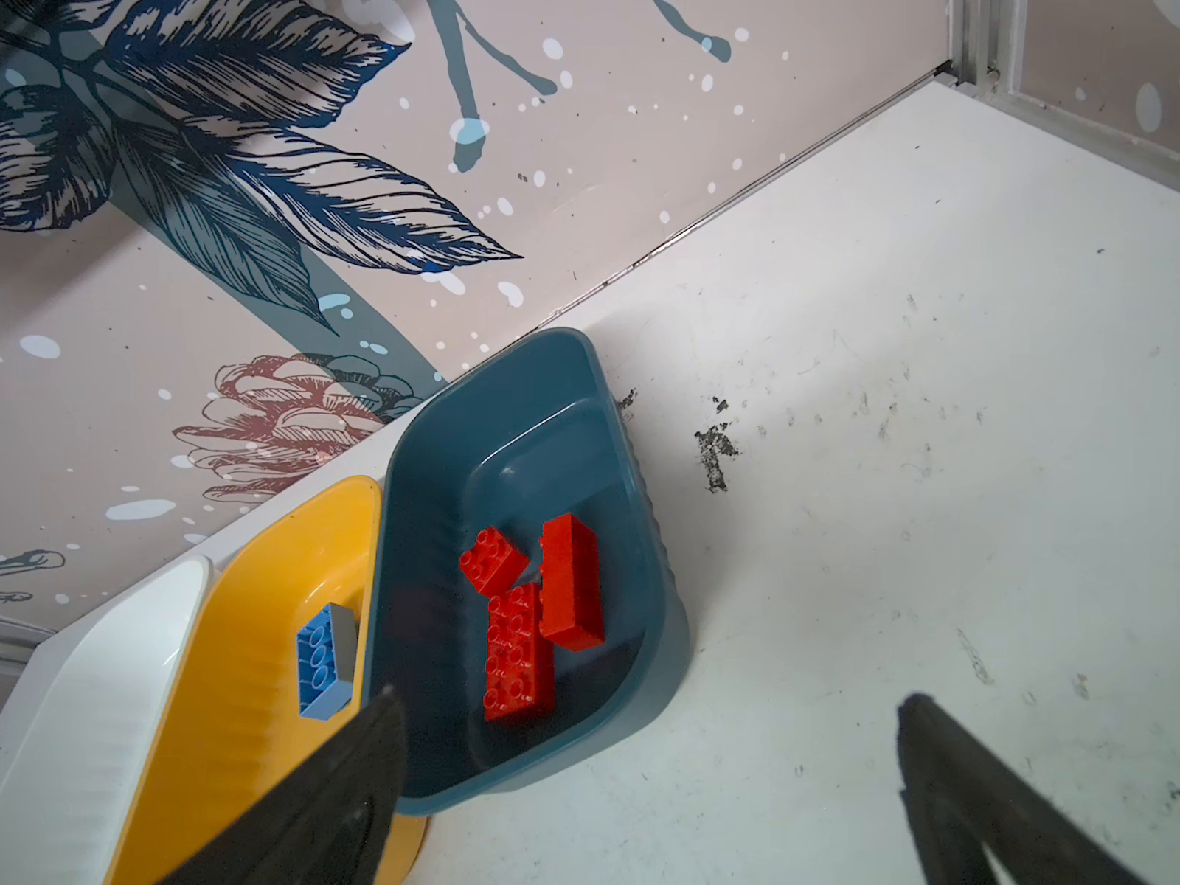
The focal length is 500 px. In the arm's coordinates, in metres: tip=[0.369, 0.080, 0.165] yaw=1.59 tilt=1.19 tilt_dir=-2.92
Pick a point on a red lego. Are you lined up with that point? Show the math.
Red lego: pixel (572, 613)
Going straight down, the gripper lands at: (816, 792)
Error right in the picture ≈ -0.100 m
Error up in the picture ≈ 0.074 m
Picture right, in the arm's axes = (cos(yaw), sin(yaw)) = (cos(1.59), sin(1.59)) = (-0.019, 1.000)
Picture up, in the arm's axes = (-sin(yaw), cos(yaw)) = (-1.000, -0.019)
Move = error right × picture right + error up × picture up = -0.100 × (-0.019, 1.000) + 0.074 × (-1.000, -0.019) = (-0.072, -0.101) m
Goal = tip + move = (0.369, 0.080) + (-0.072, -0.101) = (0.297, -0.021) m
Distance to move = √((-0.072)² + (-0.101)²) = 0.124 m
Lined up (within 0.02 m)? 0.124 ≥ 0.02, so no
